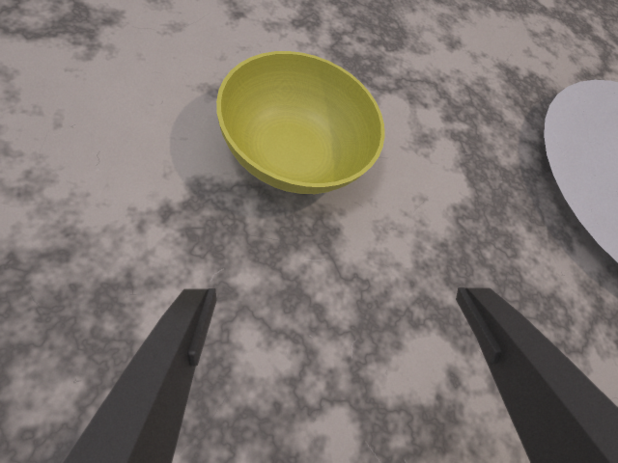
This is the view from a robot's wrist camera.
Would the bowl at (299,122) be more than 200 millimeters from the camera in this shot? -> Yes
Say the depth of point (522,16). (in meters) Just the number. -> 0.527
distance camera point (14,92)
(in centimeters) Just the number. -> 31.2
